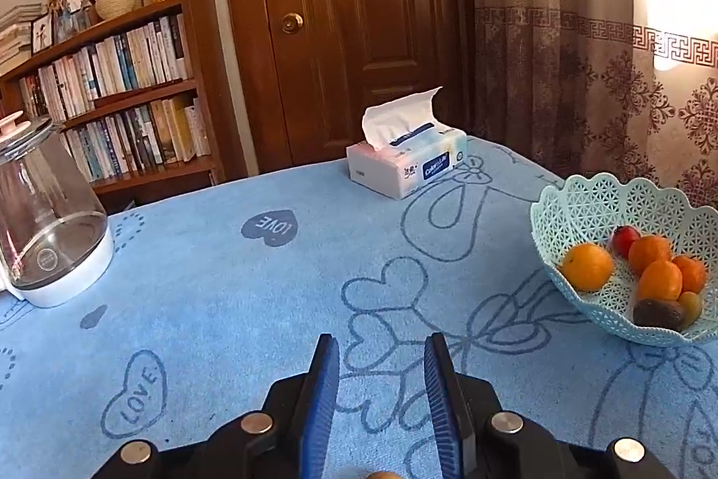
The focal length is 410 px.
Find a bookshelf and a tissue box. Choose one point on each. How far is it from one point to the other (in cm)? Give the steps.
Bookshelf: at (148, 183), depth ≈ 127.5 cm
Tissue box: at (427, 150), depth ≈ 46.3 cm
Difference across the image ≈ 89.2 cm
Depth difference = 127.5 − 46.3 = 81.2 cm
Distance = √(difference across the image² + depth difference²) = √(89.2² + 81.2²) = 120.6 cm
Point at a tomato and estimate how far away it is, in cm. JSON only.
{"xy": [625, 236], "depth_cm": 32.4}
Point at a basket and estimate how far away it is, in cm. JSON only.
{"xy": [570, 215], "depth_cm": 35.1}
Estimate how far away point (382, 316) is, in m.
0.309
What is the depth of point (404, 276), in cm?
34.4
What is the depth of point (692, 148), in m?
0.588
